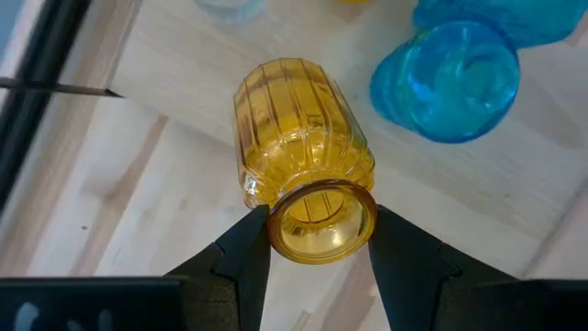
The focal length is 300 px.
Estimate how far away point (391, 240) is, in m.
0.08
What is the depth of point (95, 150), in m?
0.27
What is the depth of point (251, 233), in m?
0.08
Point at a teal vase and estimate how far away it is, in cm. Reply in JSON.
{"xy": [448, 82], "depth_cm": 14.9}
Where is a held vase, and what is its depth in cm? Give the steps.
Pixel: (299, 119)
Edge pixels: (238, 168), (371, 153)
Apparent size = √((371 - 238)² + (168 - 153)²) = 134 px
Actual size ≈ 5.2 cm
Distance from the camera = focal length × actual size / apparent size = 300 × 5.2 / 134 = 11.6 cm
